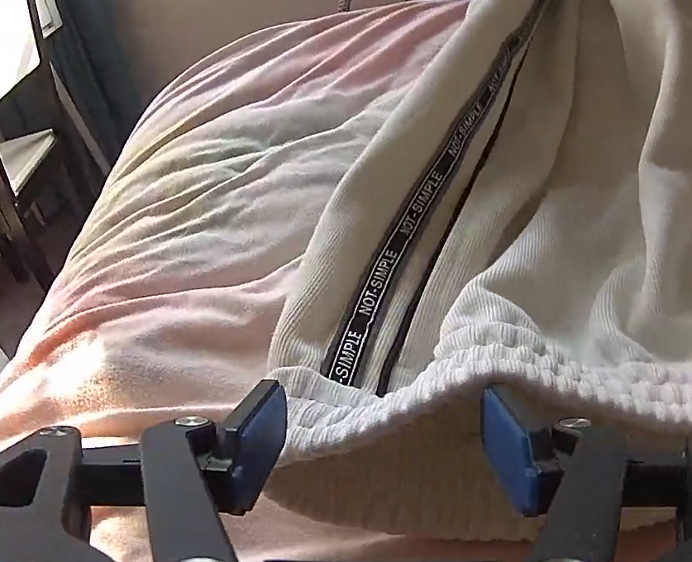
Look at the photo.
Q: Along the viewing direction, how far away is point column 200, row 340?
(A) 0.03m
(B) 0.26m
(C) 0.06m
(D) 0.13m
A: (B) 0.26m
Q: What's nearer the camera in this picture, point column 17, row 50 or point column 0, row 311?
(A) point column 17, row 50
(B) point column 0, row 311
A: (A) point column 17, row 50
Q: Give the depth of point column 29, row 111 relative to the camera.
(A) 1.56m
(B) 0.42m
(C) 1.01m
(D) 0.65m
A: (A) 1.56m
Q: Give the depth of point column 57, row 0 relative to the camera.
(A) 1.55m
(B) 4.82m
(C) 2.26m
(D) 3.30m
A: (A) 1.55m
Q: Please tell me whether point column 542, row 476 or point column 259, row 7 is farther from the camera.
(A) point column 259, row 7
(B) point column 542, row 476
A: (A) point column 259, row 7
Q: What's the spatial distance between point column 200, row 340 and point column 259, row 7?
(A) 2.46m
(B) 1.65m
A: (B) 1.65m
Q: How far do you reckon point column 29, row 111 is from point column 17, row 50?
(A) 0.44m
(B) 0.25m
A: (A) 0.44m
